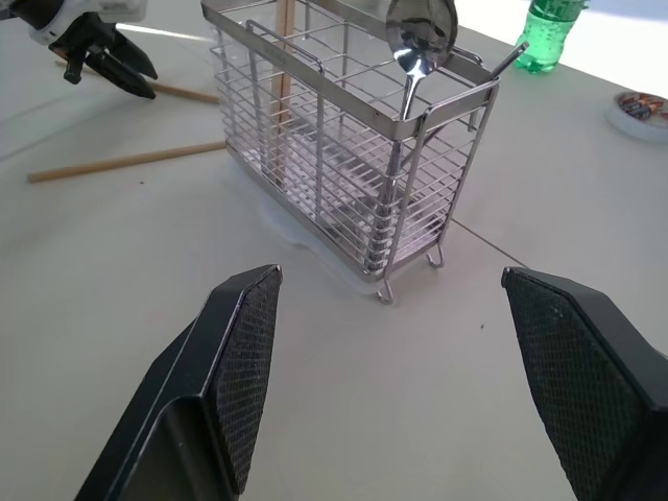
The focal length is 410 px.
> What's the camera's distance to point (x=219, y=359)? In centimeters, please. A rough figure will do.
6 centimeters
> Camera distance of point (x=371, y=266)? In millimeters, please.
288 millimeters
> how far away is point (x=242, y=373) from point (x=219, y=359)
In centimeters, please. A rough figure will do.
1 centimeter
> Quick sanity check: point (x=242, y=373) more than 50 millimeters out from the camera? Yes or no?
yes
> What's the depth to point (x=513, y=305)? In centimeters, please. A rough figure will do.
10 centimeters
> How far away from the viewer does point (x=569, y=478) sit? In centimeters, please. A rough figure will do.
7 centimeters
